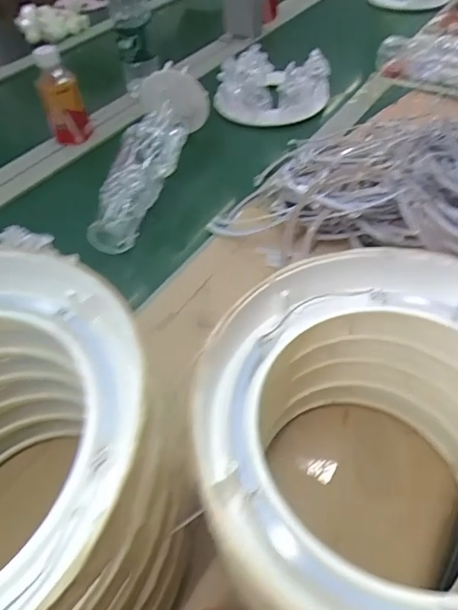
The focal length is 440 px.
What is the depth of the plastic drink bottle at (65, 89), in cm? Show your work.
Edge pixels: (44, 44), (77, 144)
Actual size ≈ 16.8 cm
Size in pixels = sqrt((77 - 44)^2 + (144 - 44)^2) = 105 px
Distance from the camera = focal length * actual size / size in pixels = 440 * 16.8 / 105 = 70.4 cm
